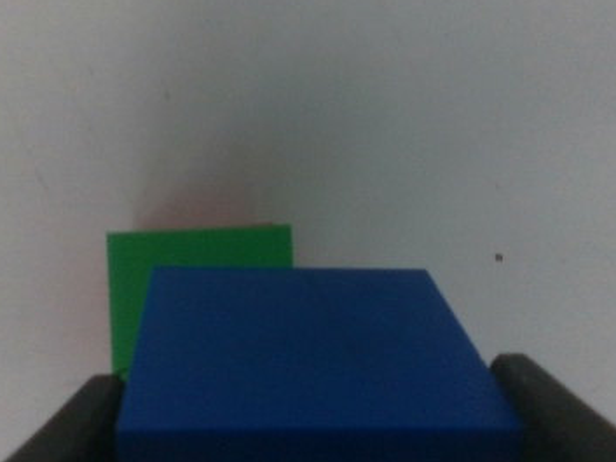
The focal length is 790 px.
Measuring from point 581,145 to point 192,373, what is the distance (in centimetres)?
25.0

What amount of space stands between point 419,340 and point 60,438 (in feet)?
0.217

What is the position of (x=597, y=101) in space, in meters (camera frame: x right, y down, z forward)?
(0.119, -0.053, 0.327)

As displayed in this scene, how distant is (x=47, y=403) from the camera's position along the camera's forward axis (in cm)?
29.9

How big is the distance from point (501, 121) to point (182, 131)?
0.129m

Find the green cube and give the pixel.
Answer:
[194,257]

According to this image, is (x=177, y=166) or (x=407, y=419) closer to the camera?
(x=407, y=419)

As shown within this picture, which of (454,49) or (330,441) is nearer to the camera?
(330,441)

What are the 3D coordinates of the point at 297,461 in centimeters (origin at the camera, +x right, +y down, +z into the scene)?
(-0.1, 3.2, 10.8)

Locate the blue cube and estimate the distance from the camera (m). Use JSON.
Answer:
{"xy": [313, 387], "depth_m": 0.119}

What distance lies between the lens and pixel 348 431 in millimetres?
109

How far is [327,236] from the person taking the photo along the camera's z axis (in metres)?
0.313

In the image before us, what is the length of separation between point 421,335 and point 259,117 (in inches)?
7.32

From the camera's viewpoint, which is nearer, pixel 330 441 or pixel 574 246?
pixel 330 441

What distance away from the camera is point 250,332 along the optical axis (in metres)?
0.139

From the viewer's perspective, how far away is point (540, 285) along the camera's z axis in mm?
324

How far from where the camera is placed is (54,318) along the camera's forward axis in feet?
0.981

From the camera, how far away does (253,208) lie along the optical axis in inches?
12.17

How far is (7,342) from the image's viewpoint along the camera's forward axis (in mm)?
297
